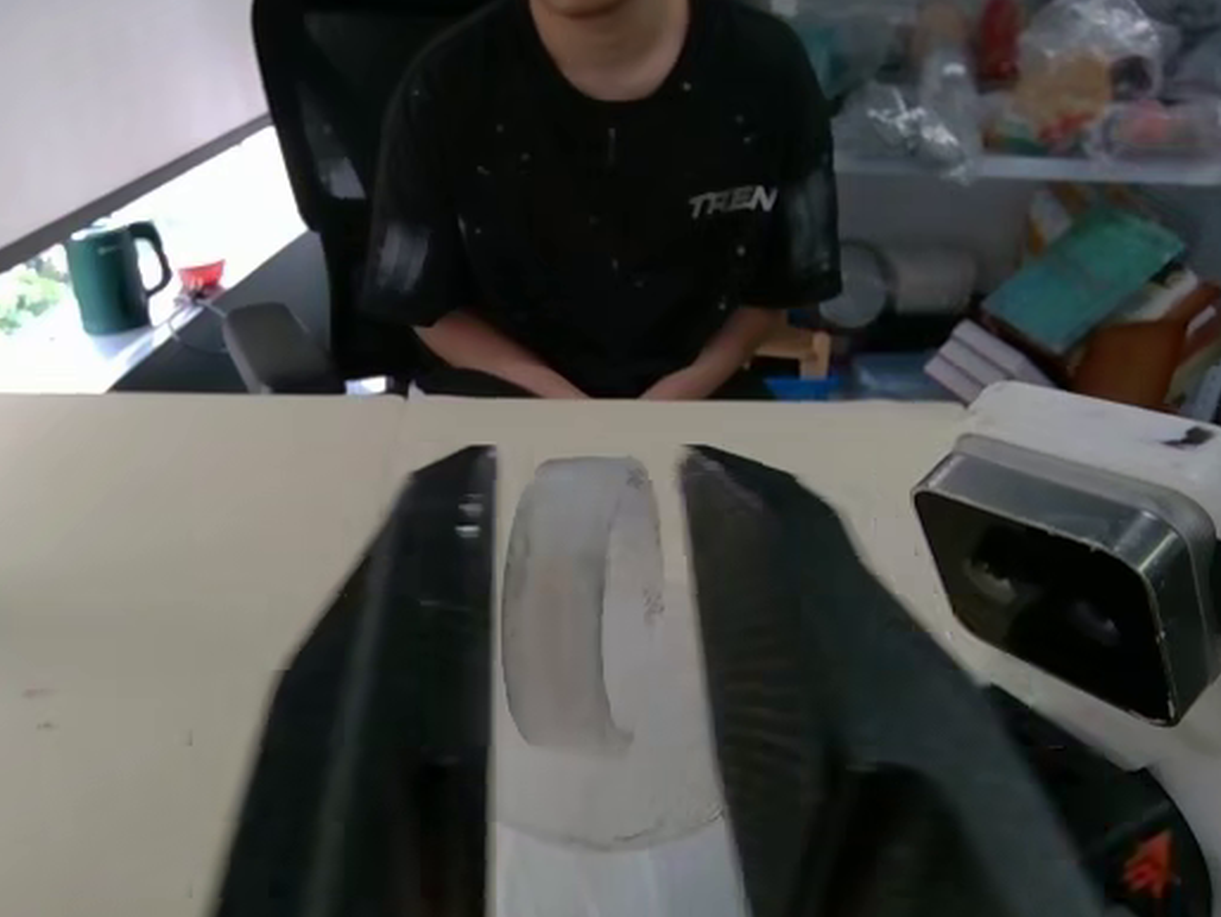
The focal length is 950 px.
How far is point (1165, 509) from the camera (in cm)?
13.4
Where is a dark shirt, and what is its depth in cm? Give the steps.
Location: (604, 231)
Opposite edges: (376, 210), (831, 171)
Apparent span = √((831 - 376)² + (210 - 171)²) = 457 px
Physical span ≈ 45.3 cm
Distance = focal length · physical span / apparent span = 950 · 45.3 / 457 = 94.2 cm
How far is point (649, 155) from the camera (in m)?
0.882
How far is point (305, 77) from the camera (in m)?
1.128
